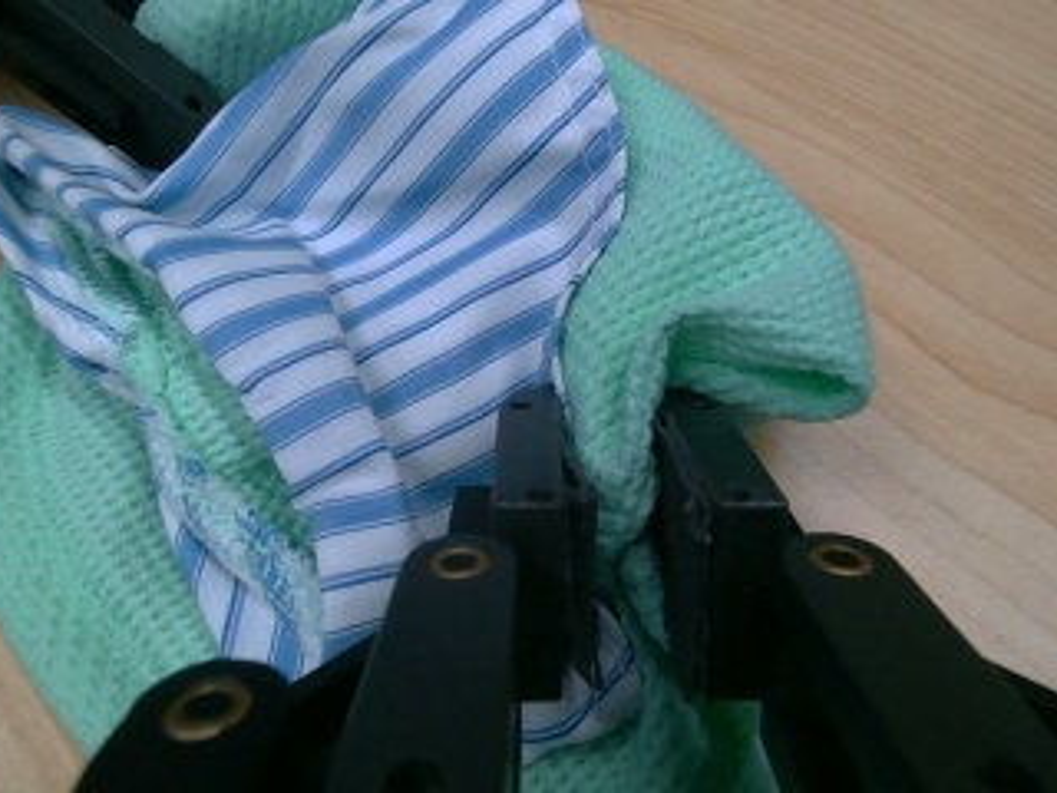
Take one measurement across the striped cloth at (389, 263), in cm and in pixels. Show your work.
Physical size ≈ 7.3 cm
Opposite edges: (131, 401), (623, 139)
Apparent size = sqrt((623 - 131)^2 + (401 - 139)^2) = 557 px
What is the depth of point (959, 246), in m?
0.136
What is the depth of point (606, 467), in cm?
8.5
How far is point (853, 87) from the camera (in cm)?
15.6
